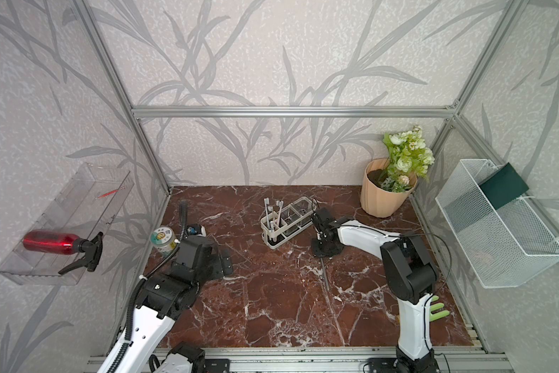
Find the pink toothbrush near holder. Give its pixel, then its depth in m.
(279, 203), 0.924 m
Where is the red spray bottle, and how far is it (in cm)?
(59, 242), 55.7 cm
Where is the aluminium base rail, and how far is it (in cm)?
(252, 370), 76.3 cm
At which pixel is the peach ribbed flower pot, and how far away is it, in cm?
(378, 201), 102.9 cm
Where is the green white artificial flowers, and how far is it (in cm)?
(409, 157), 93.3 cm
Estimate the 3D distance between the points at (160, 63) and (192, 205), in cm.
56.0
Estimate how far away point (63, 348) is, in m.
0.688
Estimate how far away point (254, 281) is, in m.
0.940
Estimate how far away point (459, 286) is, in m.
0.968
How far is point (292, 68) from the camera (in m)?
0.868
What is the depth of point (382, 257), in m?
0.560
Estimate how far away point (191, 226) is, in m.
0.642
